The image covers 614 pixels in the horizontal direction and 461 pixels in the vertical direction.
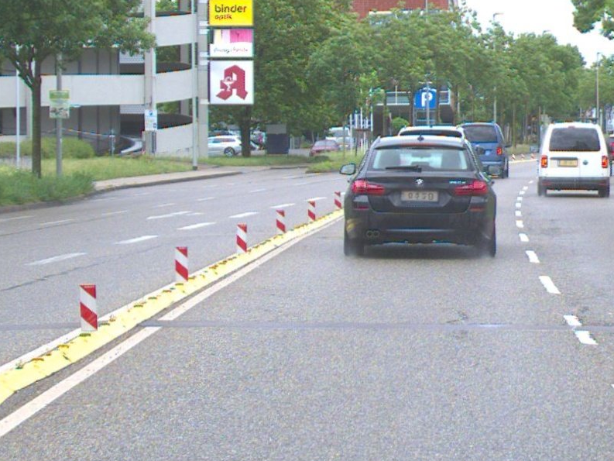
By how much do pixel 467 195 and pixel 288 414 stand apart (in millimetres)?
16511

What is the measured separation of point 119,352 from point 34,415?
4.85m

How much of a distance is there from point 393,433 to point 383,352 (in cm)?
472

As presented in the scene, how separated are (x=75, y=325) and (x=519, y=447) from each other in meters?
8.28

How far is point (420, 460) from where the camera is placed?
1212cm

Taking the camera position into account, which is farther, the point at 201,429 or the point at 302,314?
the point at 302,314

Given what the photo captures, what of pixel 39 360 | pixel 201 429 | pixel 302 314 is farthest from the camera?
pixel 302 314

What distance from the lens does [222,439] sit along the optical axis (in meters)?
12.9

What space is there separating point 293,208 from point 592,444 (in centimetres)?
2372

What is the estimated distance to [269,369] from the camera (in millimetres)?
16885

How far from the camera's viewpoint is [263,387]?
1554 cm

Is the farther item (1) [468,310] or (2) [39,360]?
(1) [468,310]

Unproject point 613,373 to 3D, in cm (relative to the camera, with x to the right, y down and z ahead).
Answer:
(191, 88, 1643)

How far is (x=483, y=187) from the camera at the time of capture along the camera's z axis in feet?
101

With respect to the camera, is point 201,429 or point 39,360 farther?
point 39,360

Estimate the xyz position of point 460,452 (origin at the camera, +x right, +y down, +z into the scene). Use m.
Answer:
(0.72, 1.04, 12.54)

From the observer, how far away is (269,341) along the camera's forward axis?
61.5 ft

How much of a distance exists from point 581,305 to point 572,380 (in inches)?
255

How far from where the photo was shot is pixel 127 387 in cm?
1557

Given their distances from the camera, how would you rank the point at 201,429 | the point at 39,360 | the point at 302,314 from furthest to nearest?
1. the point at 302,314
2. the point at 39,360
3. the point at 201,429

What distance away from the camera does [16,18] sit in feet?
215

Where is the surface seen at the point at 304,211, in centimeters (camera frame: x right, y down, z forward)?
(-3, -27, 3671)

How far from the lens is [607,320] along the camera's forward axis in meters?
21.1
